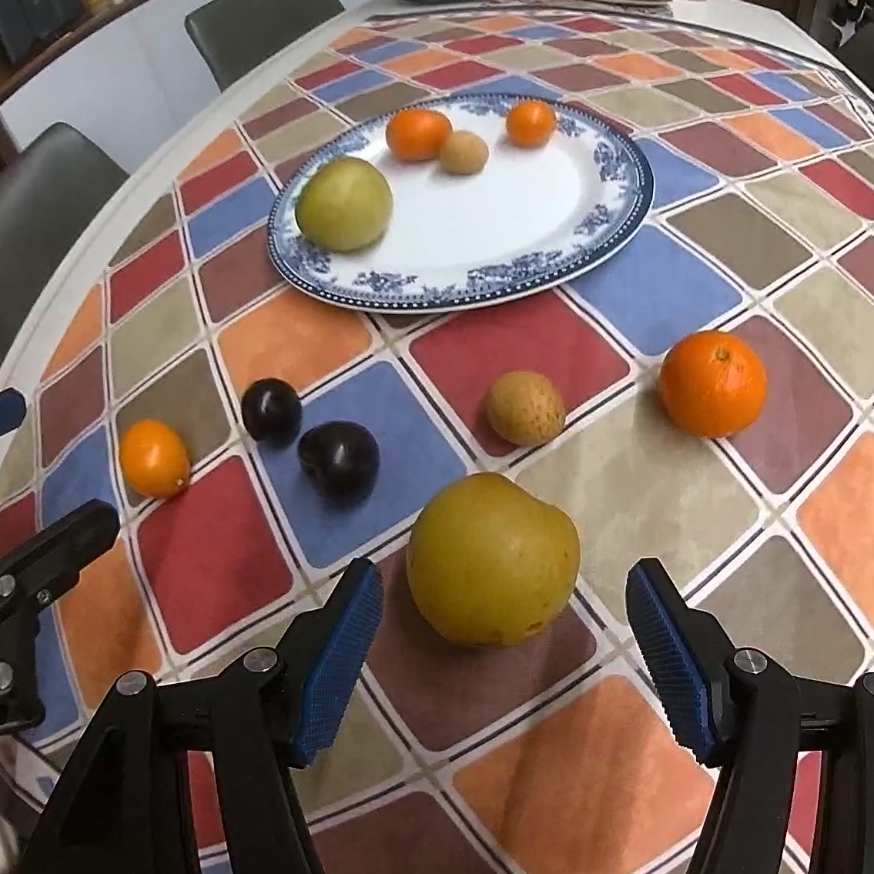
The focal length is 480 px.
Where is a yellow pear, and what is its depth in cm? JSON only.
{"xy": [494, 560], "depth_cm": 11.3}
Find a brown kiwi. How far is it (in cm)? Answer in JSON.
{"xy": [525, 407], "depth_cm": 15.6}
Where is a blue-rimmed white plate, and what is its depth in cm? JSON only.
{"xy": [498, 248], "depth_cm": 21.4}
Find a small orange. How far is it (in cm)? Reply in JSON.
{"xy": [153, 460], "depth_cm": 15.5}
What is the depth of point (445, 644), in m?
0.144
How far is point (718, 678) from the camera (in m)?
0.071
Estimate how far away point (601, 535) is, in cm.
15.7
